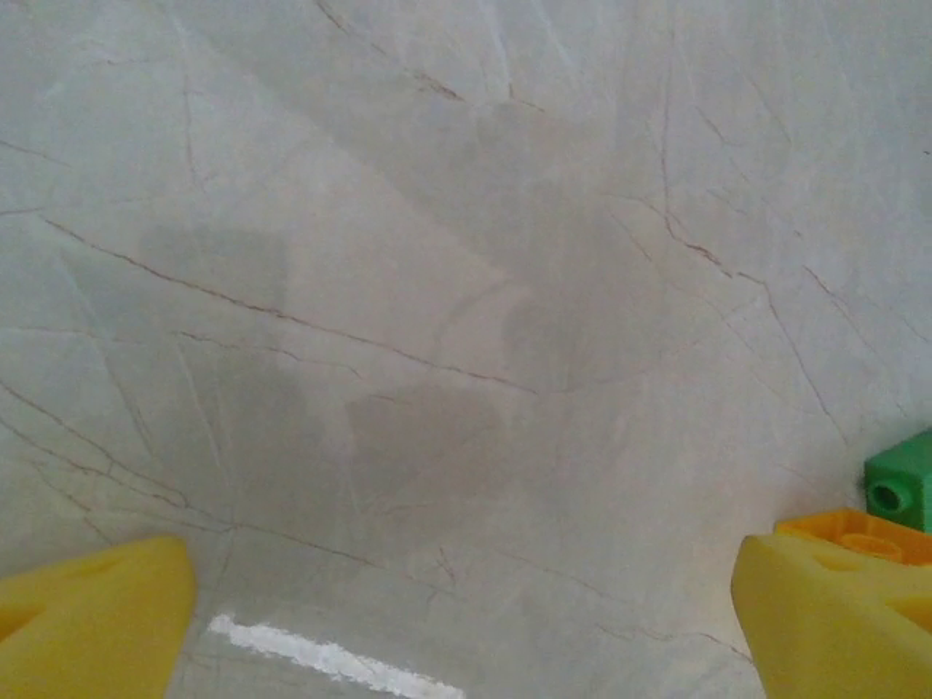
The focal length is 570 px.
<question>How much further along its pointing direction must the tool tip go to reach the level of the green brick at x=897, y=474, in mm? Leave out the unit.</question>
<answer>60</answer>
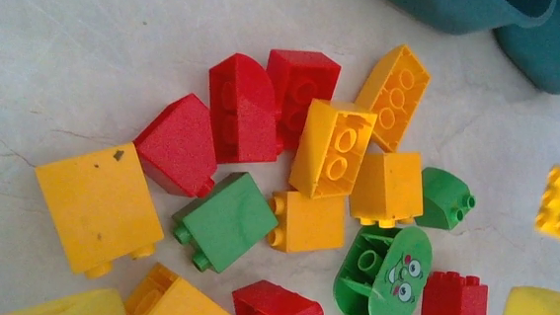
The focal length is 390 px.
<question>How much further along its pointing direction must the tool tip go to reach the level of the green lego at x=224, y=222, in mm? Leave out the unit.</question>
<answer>80</answer>
